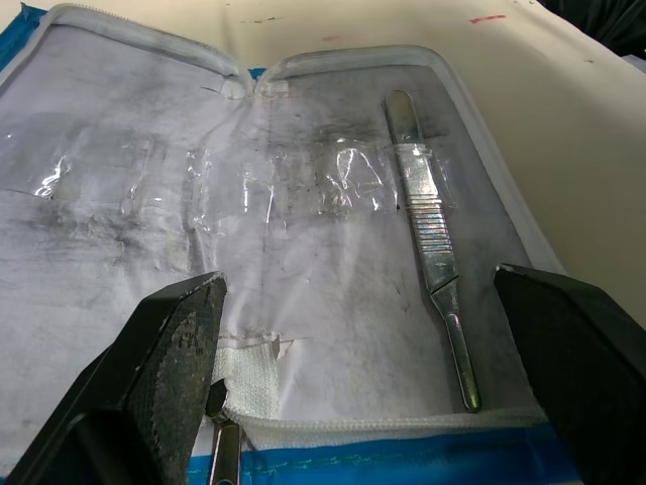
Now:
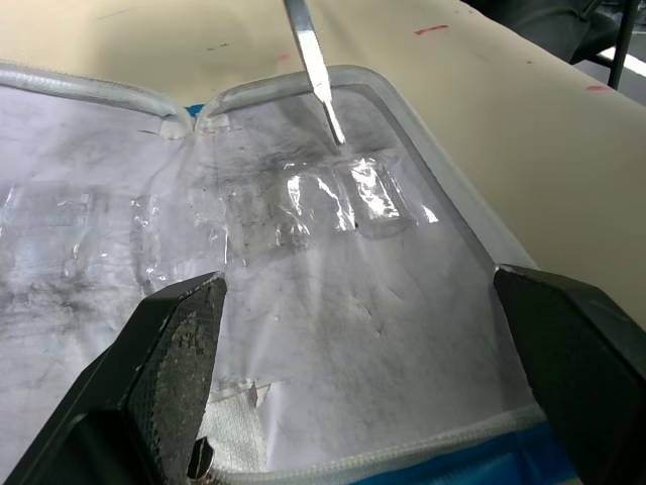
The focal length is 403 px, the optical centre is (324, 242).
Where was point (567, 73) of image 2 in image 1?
[630, 75]
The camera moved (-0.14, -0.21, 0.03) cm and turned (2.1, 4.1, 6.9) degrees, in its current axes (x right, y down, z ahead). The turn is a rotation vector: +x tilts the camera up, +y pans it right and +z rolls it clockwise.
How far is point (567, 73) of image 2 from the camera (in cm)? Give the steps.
Match in image 1: (630, 75)
Lens distortion: small
Corrected for the turn = (630, 75) rotated by (-2.1, -4.1, -6.9) degrees = (563, 68)
Shift in y = 68 - 73 = -5 px, too small to triangulate
Depth by eye: about 16.5 cm
